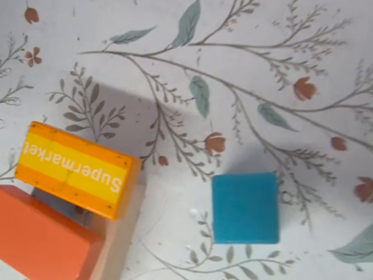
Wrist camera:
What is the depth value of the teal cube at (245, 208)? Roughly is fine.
About 17 centimetres.
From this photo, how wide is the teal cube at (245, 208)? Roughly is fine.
About 3 centimetres.
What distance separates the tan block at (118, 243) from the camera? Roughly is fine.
About 19 centimetres.
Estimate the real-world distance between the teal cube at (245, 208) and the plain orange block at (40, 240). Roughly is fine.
About 10 centimetres.
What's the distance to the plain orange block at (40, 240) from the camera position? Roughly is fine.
About 18 centimetres.
